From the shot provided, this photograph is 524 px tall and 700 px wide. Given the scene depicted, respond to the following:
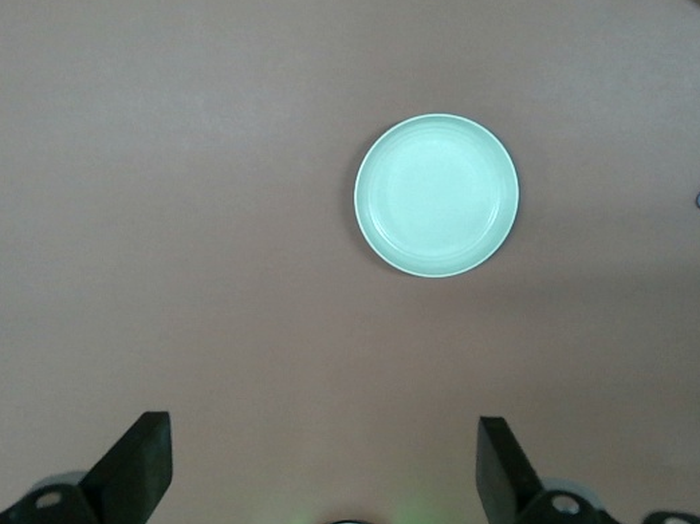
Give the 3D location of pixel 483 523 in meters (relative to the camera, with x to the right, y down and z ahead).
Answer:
(0.191, 0.374, 0.749)

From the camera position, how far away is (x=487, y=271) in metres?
0.672

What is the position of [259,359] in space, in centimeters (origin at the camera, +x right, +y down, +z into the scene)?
(-12.2, 13.1, 70.6)

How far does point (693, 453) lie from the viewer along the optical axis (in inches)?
28.22

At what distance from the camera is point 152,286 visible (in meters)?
0.688

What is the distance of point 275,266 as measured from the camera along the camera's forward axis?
0.678m

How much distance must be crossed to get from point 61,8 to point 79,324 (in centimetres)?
39.9

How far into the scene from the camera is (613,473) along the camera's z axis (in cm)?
72.6

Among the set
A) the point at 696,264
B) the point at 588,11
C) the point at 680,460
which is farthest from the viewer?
the point at 680,460

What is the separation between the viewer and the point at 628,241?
66.0 cm

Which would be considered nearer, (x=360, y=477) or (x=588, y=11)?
(x=588, y=11)

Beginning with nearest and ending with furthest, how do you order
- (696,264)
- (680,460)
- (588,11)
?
(588,11)
(696,264)
(680,460)

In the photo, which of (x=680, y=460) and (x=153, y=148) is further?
(x=680, y=460)

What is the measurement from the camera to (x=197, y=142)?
64.7 cm

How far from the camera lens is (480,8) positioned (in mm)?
606

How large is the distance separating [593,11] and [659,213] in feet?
0.867

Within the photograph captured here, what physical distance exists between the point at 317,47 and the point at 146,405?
1.726ft

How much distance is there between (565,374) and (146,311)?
1.859ft

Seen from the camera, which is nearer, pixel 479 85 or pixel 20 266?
pixel 479 85

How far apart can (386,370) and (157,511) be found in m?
0.392

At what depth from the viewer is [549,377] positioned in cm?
70.0

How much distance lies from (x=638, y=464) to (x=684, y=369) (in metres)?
0.149

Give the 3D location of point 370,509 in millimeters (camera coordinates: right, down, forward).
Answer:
(30, 354, 748)
